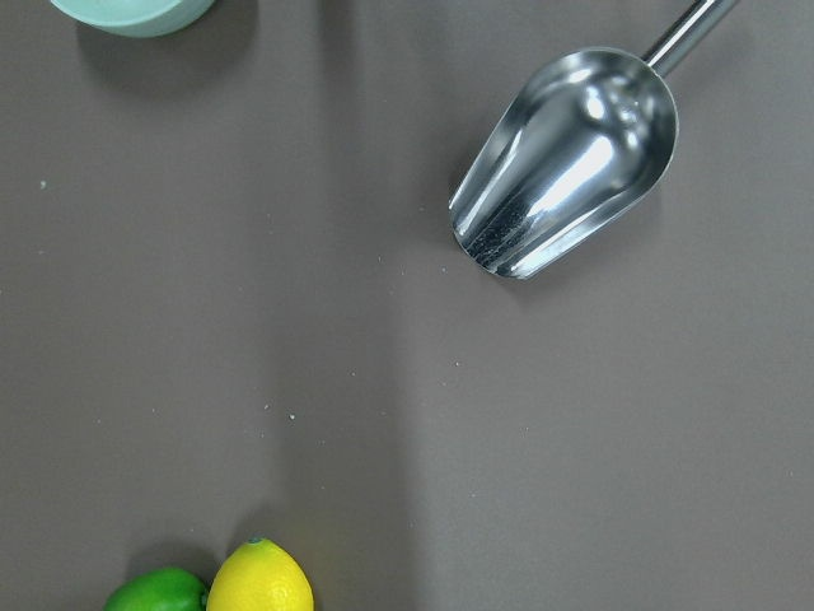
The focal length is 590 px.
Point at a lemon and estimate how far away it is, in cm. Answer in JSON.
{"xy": [258, 578], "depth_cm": 35.6}
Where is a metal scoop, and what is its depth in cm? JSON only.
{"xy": [583, 143], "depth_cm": 35.8}
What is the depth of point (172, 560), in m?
0.41
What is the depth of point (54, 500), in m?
0.42
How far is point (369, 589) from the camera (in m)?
0.40
